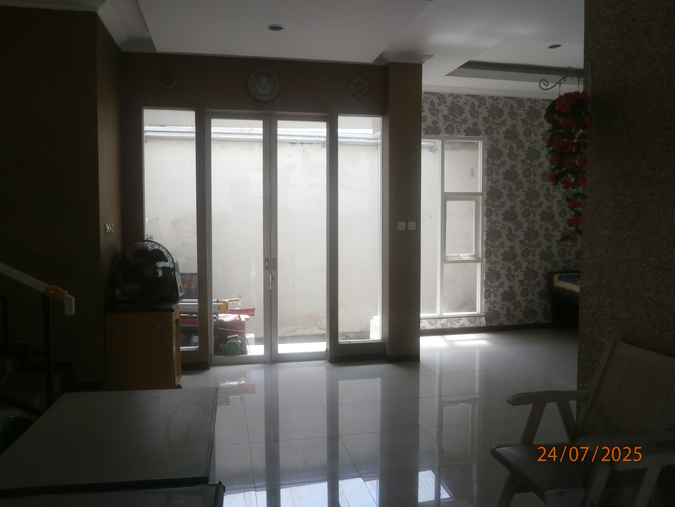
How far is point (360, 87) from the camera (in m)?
5.140
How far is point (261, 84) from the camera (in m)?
4.929
